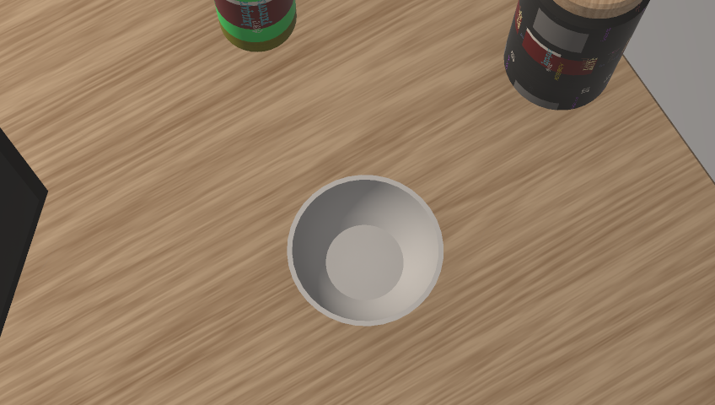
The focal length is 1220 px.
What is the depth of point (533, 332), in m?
0.733
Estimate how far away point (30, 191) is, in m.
0.636
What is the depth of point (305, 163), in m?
0.765
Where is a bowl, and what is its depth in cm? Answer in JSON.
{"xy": [365, 250], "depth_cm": 74.4}
